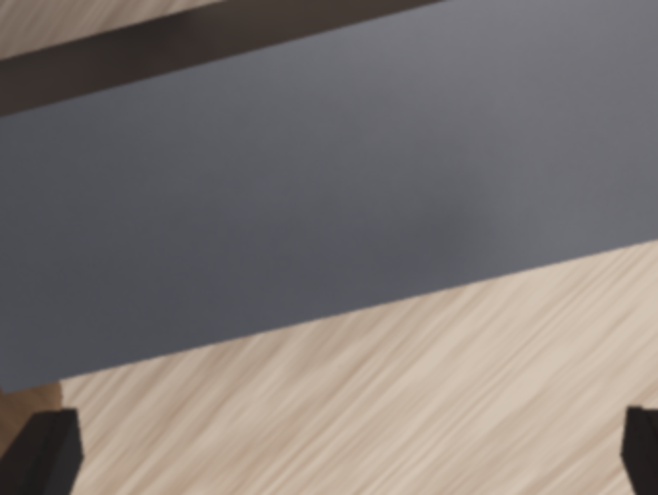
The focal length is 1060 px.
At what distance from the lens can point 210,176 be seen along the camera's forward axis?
7.78 inches

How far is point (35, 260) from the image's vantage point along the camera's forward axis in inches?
8.10

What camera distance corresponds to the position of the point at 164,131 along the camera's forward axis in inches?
7.64

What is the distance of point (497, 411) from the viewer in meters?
0.283

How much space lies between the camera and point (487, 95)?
0.190m

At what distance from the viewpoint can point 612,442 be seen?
0.286m

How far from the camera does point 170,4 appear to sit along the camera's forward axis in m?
0.237

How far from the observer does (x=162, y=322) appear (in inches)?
8.31

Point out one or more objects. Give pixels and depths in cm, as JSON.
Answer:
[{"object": "block", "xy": [337, 141], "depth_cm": 19.4}]
